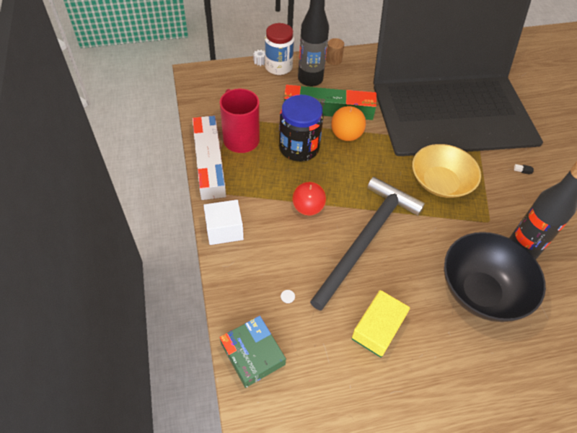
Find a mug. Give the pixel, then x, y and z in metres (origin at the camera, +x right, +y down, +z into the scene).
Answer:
(240, 126), at (-0.093, -0.174, 1.002)

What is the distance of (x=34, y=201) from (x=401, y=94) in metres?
0.787

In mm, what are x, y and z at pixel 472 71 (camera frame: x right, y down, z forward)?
(426, -336, 1195)

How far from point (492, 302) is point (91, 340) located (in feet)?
2.456

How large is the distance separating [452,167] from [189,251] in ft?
3.748

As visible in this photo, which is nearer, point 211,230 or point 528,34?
point 211,230

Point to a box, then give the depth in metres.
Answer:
(223, 221), 0.903 metres

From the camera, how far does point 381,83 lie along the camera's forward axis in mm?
1186

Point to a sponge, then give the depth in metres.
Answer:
[380,323], 0.816 metres

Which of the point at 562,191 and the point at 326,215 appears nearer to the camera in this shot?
the point at 562,191

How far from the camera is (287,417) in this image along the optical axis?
0.766 metres

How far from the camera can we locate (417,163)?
3.384ft

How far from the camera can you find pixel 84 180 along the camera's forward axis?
116.4 cm

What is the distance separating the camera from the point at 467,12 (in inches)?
43.40

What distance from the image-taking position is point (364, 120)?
3.481 ft

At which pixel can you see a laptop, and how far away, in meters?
(451, 75), 1.195 meters

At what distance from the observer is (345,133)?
1053 millimetres

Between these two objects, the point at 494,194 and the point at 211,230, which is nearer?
the point at 211,230

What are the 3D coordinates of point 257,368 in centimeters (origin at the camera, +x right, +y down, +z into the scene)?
(-4.7, 22.8, 77.7)

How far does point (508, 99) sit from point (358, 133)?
387 millimetres

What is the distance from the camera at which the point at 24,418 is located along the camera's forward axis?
63.8 centimetres
